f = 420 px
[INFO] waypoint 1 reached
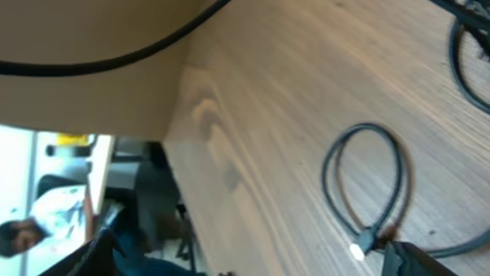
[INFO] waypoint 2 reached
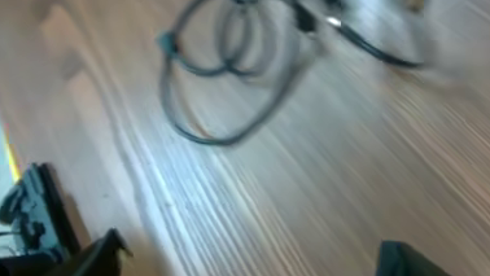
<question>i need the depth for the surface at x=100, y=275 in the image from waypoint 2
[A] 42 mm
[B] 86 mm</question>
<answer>B</answer>
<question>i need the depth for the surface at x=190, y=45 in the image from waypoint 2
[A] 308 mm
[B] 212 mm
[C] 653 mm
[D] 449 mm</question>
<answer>D</answer>
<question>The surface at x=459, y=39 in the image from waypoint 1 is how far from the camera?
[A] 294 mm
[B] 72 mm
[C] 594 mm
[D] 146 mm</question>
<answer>A</answer>
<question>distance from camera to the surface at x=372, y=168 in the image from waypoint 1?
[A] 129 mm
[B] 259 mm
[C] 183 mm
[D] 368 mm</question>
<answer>D</answer>
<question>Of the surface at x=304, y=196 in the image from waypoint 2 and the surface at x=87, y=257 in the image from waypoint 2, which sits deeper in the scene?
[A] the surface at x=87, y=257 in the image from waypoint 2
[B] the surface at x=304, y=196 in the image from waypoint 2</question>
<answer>B</answer>
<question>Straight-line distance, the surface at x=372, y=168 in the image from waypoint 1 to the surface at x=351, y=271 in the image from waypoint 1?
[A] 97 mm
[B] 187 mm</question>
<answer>A</answer>
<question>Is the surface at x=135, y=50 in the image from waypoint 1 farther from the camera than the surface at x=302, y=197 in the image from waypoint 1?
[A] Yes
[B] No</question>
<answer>A</answer>
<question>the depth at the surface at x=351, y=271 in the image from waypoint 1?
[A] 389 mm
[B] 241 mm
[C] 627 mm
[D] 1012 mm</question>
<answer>A</answer>
